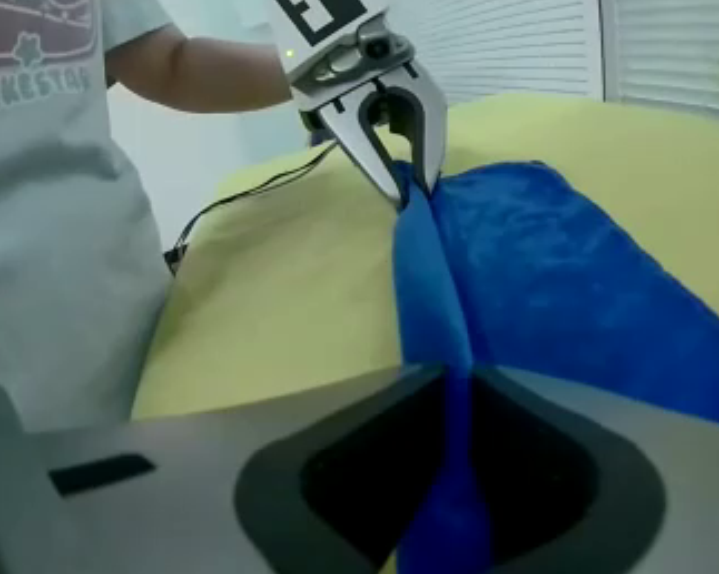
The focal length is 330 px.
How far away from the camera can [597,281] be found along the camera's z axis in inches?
5.43

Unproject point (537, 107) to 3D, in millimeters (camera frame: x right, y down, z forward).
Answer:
(276, -280, 428)

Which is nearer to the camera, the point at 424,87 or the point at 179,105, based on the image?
the point at 424,87

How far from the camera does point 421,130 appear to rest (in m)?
0.23

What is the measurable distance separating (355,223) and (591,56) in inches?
18.71

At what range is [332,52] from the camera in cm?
21.4

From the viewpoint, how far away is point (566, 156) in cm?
26.4

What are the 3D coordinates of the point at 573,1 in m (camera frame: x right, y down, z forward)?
(0.319, -0.446, 0.330)

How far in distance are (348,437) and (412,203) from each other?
7.13 inches

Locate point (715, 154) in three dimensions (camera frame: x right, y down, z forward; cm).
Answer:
(31.4, -10.2, 17.6)

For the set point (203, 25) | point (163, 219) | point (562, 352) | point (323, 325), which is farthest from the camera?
point (163, 219)

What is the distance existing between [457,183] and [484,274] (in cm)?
13.0

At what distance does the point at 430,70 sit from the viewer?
89.8 centimetres

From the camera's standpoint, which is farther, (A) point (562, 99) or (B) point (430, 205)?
(A) point (562, 99)

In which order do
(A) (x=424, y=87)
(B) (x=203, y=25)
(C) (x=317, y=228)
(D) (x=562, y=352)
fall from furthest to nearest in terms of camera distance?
1. (B) (x=203, y=25)
2. (C) (x=317, y=228)
3. (A) (x=424, y=87)
4. (D) (x=562, y=352)

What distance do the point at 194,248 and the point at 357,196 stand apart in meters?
0.17

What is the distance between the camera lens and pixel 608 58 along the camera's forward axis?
13.21 inches

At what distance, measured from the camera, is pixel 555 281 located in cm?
15.0

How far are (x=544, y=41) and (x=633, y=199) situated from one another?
1.579 ft

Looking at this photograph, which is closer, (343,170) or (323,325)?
(323,325)

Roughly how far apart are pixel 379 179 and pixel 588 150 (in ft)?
0.71

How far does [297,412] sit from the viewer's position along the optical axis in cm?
8.2

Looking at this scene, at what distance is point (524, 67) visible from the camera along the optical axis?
1.715 ft
